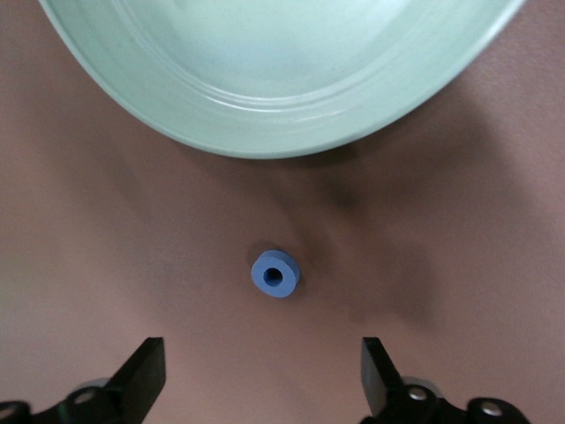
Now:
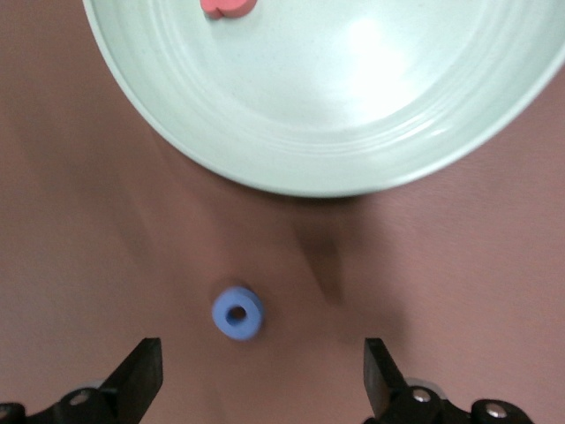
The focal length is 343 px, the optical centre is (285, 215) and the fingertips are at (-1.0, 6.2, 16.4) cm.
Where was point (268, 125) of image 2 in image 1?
[254, 86]
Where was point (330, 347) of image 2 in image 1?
[369, 294]
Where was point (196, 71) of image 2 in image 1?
[172, 49]
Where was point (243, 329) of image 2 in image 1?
[281, 287]
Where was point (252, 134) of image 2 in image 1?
[240, 101]
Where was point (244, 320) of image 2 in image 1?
[281, 280]
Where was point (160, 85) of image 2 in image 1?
[141, 75]
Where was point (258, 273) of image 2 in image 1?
[288, 233]
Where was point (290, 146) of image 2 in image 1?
[279, 103]
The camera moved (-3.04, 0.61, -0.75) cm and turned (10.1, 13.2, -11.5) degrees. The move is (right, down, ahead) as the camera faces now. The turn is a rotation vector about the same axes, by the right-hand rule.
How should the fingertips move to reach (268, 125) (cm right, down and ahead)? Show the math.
Match in image 1: (254, 86)
Lens distortion: small
Corrected for the turn = (254, 86) rotated by (-10.1, -13.2, 11.5) degrees = (196, 136)
Shift in x = 196 - 268 = -72 px
Pixels from centre = 196 - 285 = -89 px
Depth = (focal length × move right - pixels from centre × move ahead) / shift = (343 × (-3.04) - (-89) × (-0.75)) / (-72) = (-1042.72 - 66.75) / (-72) = -1109.47 / (-72) = 15.4 cm
Right of the camera = (x - centre x) × depth / focal length = (268 - 285) × 15.4 / 343 = -0.8 cm
Down from the camera = (y - centre y) × depth / focal length = (125 - 215) × 15.4 / 343 = -4.0 cm
Offset = (right, down, depth) - fingertips = (-0.8, -4.0, 15.4) - (-1.0, 6.2, 16.4) = (0.2, -10.2, -1.0) cm
If I closed now, would that point be between the fingertips? no
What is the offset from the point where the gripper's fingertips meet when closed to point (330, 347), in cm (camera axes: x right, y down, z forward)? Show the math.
Match in image 1: (369, 294)
Lens distortion: small
Corrected for the turn = (369, 294) rotated by (-10.1, -13.2, 11.5) degrees = (267, 366)
Shift in x = 267 - 330 = -63 px
Pixels from centre = 267 - 285 = -18 px
Depth = (focal length × move right - pixels from centre × move ahead) / shift = (343 × (-3.04) - (-18) × (-0.75)) / (-63) = (-1042.72 - 13.5) / (-63) = -1056.22 / (-63) = 16.8 cm
Right of the camera = (x - centre x) × depth / focal length = (330 - 285) × 16.8 / 343 = 2.2 cm
Down from the camera = (y - centre y) × depth / focal length = (347 - 215) × 16.8 / 343 = 6.5 cm
Offset = (right, down, depth) - fingertips = (2.2, 6.5, 16.8) - (-1.0, 6.2, 16.4) = (3.2, 0.3, 0.4) cm
If I closed now, would that point be between the fingertips? maybe
